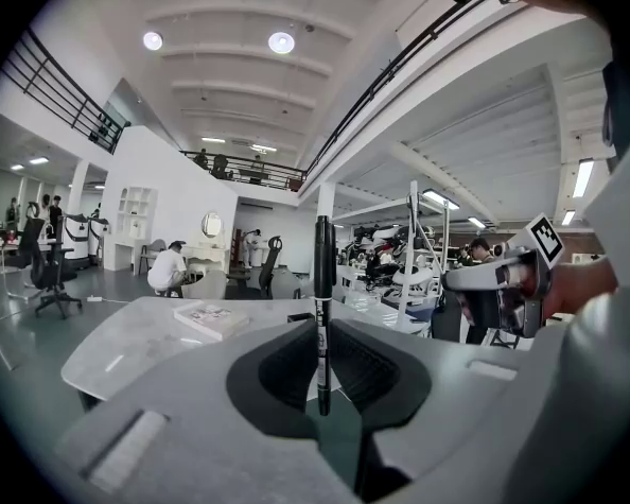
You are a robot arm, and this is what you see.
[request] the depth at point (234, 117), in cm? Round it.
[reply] 529 centimetres
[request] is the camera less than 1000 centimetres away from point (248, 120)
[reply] yes
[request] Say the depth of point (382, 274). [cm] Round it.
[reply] 171 centimetres
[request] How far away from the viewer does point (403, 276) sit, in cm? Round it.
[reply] 134 centimetres
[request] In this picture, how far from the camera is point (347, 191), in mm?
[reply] 3842 millimetres
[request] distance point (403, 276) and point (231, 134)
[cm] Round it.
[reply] 964 centimetres
